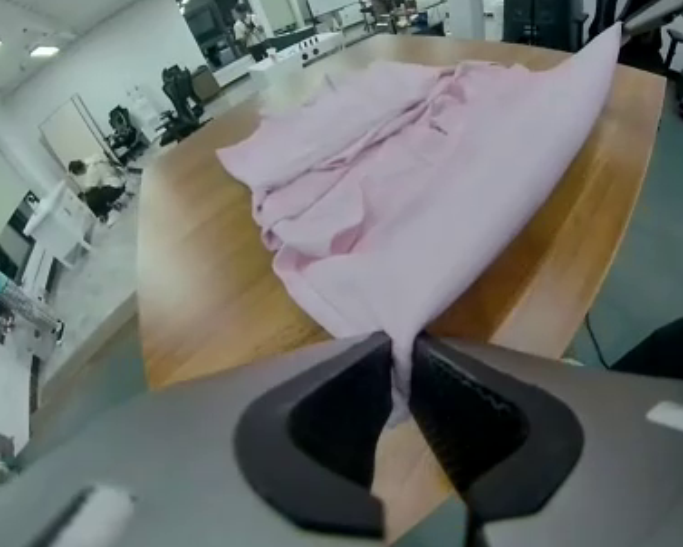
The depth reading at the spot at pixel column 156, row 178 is 65.6 cm.
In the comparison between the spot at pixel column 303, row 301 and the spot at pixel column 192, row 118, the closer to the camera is the spot at pixel column 303, row 301.
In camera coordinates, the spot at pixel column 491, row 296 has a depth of 22.0 cm.
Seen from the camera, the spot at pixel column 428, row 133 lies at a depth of 34.6 cm.
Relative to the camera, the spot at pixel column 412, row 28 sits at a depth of 146.0 cm.
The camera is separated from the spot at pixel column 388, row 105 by 41.3 cm.
